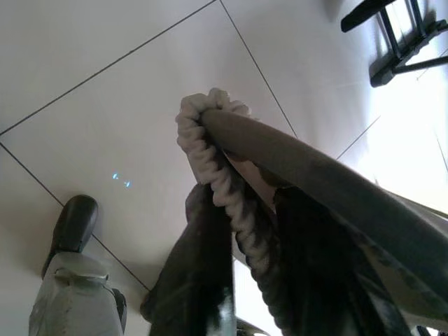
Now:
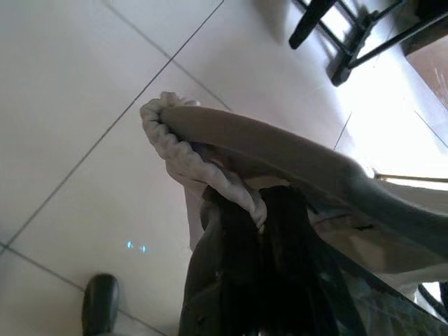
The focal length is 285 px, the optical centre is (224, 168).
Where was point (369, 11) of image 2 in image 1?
[436, 19]
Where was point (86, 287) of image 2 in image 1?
[66, 203]
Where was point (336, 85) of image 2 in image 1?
[374, 86]
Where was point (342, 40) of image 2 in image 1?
[397, 40]
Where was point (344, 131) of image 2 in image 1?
[363, 135]
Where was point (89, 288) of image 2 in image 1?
[68, 205]
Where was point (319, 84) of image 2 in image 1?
[357, 79]
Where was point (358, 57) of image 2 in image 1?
[406, 63]
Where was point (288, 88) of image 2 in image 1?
[325, 72]
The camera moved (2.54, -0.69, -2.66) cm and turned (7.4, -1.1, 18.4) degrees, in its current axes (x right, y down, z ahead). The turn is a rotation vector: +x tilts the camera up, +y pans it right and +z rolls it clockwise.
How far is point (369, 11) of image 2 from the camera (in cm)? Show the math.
In image 1: (436, 19)
Lens distortion: small
Corrected for the turn = (436, 19) rotated by (-7.4, 1.1, -18.4) degrees = (380, 6)
Parallax in x = 380 - 369 = 11 px
Pixels from centre = 380 - 224 = 156 px
Depth = (focal length * move right - pixels from centre * move ahead) / parallax = (285 * 2.54 - 156 * (-2.66)) / 11 = (723.9 - (-414.96)) / 11 = 1138.86 / 11 = 103.5 cm
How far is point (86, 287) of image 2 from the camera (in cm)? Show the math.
In image 1: (66, 203)
Lens distortion: small
Corrected for the turn = (66, 203) rotated by (-7.4, 1.1, -18.4) degrees = (93, 289)
Parallax in x = 93 - 86 = 7 px, too small to triangulate
Estimated depth: about 58.0 cm
